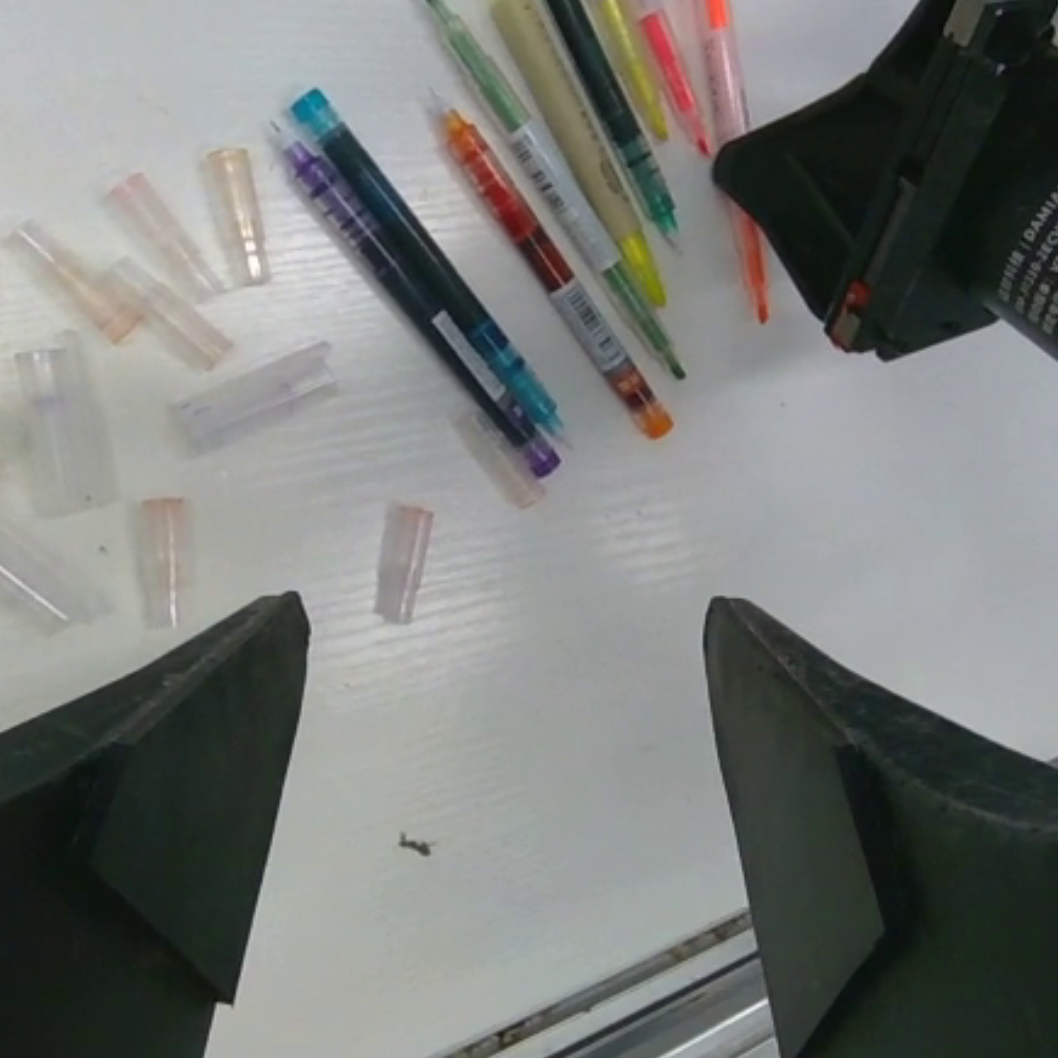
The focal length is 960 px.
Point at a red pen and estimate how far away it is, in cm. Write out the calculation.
Position in the image: (490, 176)
Edge pixels: (435, 97), (663, 436)
Apparent size = √((663 − 435)² + (436 − 97)²) = 409 px
Real size ≈ 12.0 cm
Depth = focal length × real size ÷ apparent size = 960 × 12.0 ÷ 409 = 28.2 cm
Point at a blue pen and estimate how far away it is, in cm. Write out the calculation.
Position in the image: (402, 232)
Edge pixels: (300, 98), (547, 430)
Apparent size = √((547 − 300)² + (430 − 98)²) = 414 px
Real size ≈ 11.2 cm
Depth = focal length × real size ÷ apparent size = 960 × 11.2 ÷ 414 = 26.0 cm
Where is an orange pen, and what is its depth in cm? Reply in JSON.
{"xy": [726, 86], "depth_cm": 30.2}
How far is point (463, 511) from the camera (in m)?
0.281
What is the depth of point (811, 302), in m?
0.272
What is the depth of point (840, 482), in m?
0.345
